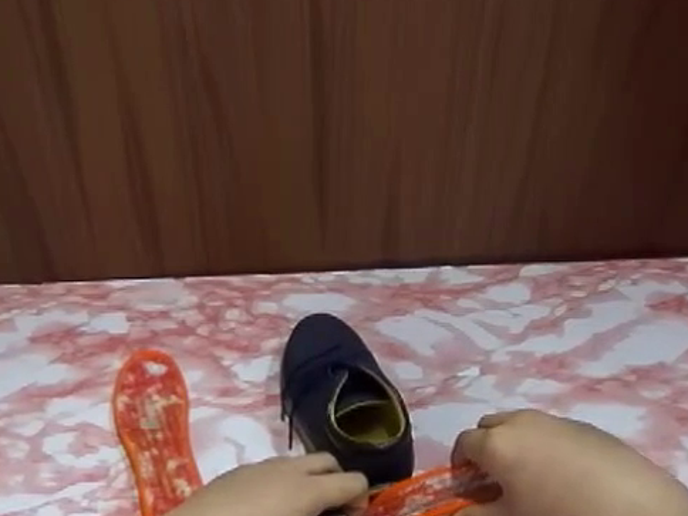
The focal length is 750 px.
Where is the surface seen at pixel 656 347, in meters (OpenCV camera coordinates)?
(0.346, 0.100, 0.828)

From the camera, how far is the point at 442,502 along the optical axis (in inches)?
21.24

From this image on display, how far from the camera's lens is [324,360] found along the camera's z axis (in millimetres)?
679

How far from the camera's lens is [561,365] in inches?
31.53

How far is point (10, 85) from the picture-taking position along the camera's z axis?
786 mm

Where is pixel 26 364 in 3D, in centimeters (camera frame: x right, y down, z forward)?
(-34.0, 11.3, 78.8)

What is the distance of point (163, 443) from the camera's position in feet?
2.264

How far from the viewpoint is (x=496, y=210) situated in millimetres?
937

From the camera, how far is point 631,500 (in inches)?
16.44

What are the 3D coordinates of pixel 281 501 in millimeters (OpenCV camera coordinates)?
(-42, 163, 486)

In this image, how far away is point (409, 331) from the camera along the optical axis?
0.846 meters

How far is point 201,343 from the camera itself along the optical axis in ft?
2.697
